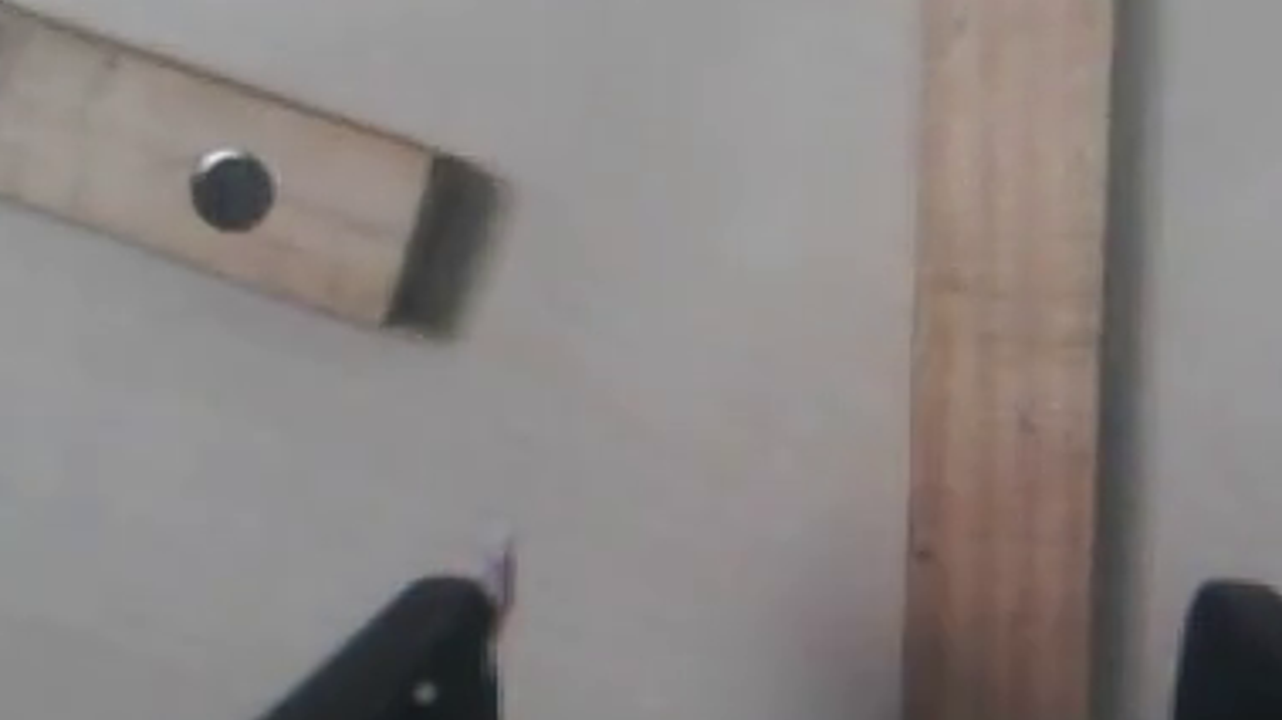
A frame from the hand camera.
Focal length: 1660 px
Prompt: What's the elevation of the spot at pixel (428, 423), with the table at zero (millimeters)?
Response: 0

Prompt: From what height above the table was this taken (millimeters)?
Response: 160

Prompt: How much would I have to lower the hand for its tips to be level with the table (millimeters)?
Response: 40

